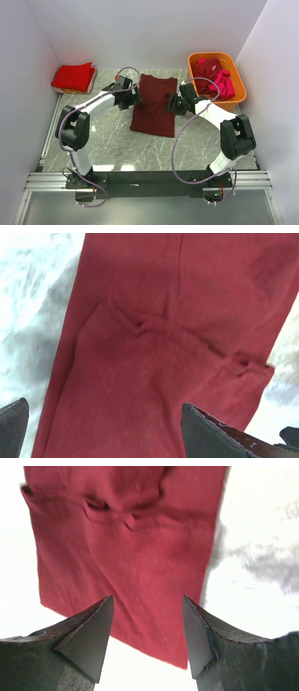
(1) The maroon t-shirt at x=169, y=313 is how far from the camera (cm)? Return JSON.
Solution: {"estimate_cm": 22.4}
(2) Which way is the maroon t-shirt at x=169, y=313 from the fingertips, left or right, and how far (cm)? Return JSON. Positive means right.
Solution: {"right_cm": 5.1}
